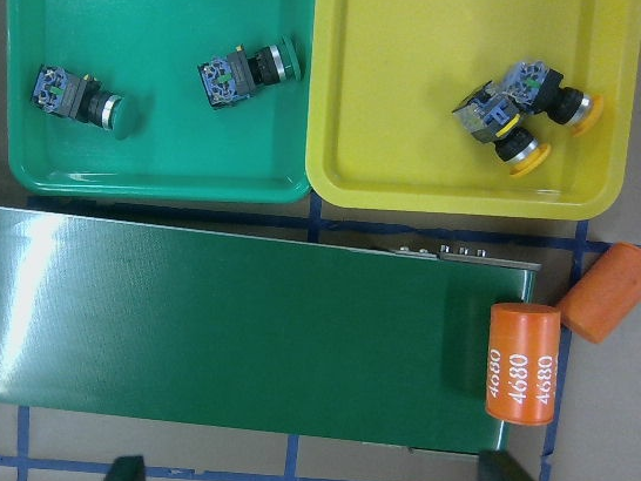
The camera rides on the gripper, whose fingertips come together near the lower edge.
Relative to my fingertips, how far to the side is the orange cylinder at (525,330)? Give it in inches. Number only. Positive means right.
6.7
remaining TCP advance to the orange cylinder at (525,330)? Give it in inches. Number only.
9.0
